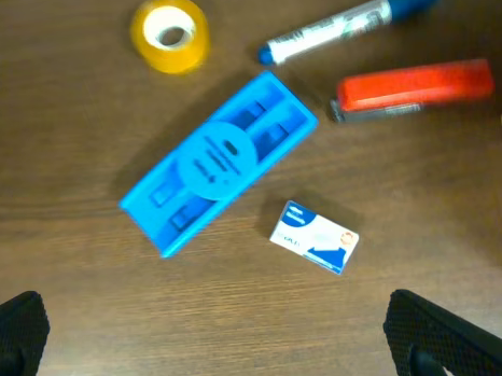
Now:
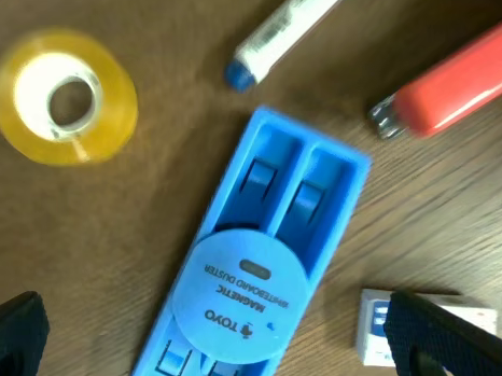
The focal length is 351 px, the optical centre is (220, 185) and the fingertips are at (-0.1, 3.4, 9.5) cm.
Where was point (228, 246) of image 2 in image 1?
[221, 130]
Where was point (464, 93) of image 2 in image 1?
[371, 93]
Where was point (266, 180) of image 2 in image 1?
[257, 113]
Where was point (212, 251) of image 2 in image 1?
[212, 129]
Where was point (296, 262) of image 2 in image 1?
[254, 153]
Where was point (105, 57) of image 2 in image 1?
[201, 19]
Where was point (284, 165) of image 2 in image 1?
[269, 107]
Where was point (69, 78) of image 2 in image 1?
[177, 27]
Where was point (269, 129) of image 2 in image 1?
[269, 85]
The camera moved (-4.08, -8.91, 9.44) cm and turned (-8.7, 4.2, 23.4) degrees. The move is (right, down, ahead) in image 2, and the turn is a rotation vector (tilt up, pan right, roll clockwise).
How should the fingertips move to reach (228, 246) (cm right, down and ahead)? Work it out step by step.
In image 1: (221, 130)
Lens distortion: small
With the camera's turn undone = (221, 130) rotated by (8.7, -4.2, -23.4) degrees = (162, 84)
Shift in y = 84 - 246 = -162 px
Pixels from centre = 84 - 185 = -101 px
Depth = (focal length * move down - pixels from centre * move ahead) / shift = (351 * (-8.91) - (-101) * 9.44) / (-162) = (-3127.41 - (-953.44)) / (-162) = -2173.97 / (-162) = 13.4 cm
Right of the camera = (x - centre x) * depth / focal length = (228 - 220) * 13.4 / 351 = 0.3 cm
Down from the camera = (y - centre y) * depth / focal length = (246 - 185) * 13.4 / 351 = 2.3 cm
From the fingertips = (right, down, depth) - fingertips = (0.3, 2.3, 13.4) - (-0.1, 3.4, 9.5) = (0.4, -1.1, 3.9) cm
Between the fingers? no
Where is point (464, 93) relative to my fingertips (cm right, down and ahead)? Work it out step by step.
In image 1: (371, 93)
Lens distortion: small
With the camera's turn undone = (371, 93) rotated by (8.7, -4.2, -23.4) degrees = (289, -13)
Shift in x = 289 - 464 = -175 px
Pixels from centre = 289 - 220 = 69 px
Depth = (focal length * move right - pixels from centre * move ahead) / shift = (351 * (-4.08) - 69 * 9.44) / (-175) = (-1432.08 - 651.36) / (-175) = -2083.44 / (-175) = 11.9 cm
Right of the camera ~ 8.4 cm
Down from the camera ~ -3.2 cm
From the fingertips = (right, down, depth) - fingertips = (8.4, -3.2, 11.9) - (-0.1, 3.4, 9.5) = (8.5, -6.6, 2.4) cm
Between the fingers? no
